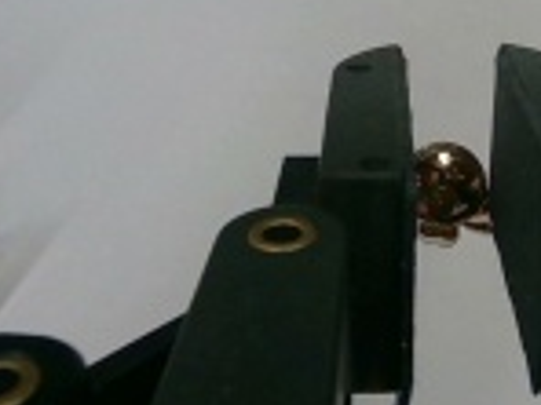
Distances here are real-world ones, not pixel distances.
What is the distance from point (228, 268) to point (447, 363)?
0.126 m

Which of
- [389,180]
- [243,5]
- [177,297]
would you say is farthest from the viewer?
[243,5]

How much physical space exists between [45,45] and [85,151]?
0.143 feet

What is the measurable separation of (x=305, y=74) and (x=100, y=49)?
64 millimetres

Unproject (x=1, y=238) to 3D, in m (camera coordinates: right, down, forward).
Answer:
(-0.069, 0.009, 0.222)

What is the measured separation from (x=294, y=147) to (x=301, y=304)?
155 millimetres

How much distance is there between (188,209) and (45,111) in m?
0.057

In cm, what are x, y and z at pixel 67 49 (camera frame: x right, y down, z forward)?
(-6.1, -4.7, 25.2)

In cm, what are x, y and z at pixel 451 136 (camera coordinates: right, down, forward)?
(5.0, -1.8, 21.5)

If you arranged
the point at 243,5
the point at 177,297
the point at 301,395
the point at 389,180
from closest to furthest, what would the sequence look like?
the point at 301,395, the point at 389,180, the point at 177,297, the point at 243,5

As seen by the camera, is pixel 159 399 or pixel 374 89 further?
pixel 374 89

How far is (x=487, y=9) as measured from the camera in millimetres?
234

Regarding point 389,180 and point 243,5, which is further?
point 243,5

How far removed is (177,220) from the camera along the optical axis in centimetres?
21.6

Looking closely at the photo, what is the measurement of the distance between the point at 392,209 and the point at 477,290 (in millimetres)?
121

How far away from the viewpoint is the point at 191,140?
0.748ft

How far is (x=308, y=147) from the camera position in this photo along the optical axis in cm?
22.0

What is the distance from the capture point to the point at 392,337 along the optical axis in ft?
0.271

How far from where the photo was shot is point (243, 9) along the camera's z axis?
0.249m

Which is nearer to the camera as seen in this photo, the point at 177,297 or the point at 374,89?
the point at 374,89

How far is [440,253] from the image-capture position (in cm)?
19.9

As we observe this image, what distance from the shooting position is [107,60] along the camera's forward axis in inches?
9.73

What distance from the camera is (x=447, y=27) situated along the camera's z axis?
0.233 m
